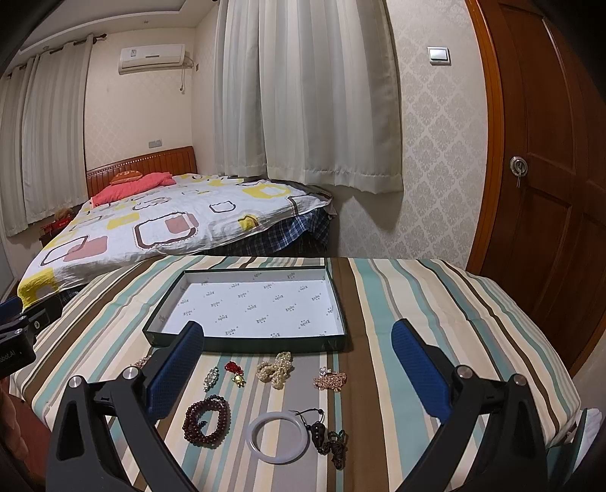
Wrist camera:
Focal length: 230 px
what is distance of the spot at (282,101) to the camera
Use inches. Approx. 39.8 in
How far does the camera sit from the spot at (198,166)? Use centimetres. Approx. 250.4 cm
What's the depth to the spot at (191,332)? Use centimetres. Approx. 9.7 cm
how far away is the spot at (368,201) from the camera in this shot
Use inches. Approx. 39.1 in
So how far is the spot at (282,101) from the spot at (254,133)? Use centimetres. Approx. 35.4 cm
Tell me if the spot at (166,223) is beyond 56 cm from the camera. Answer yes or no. Yes
